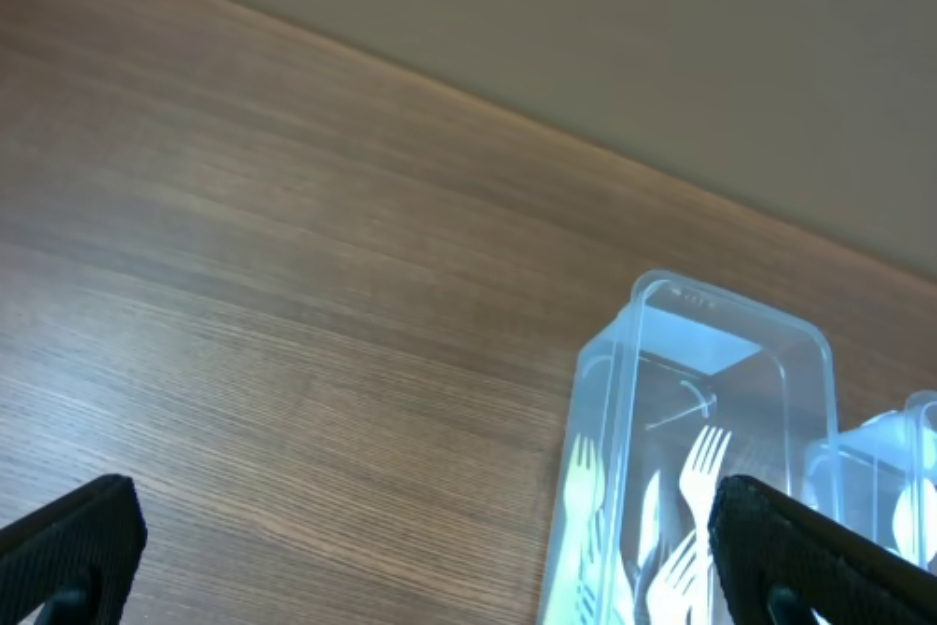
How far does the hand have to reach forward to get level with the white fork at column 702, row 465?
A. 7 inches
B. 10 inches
B. 10 inches
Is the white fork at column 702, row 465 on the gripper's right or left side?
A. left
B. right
B. right
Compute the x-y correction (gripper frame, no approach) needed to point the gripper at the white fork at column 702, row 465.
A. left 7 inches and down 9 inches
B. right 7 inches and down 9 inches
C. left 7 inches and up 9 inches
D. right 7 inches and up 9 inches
B. right 7 inches and down 9 inches
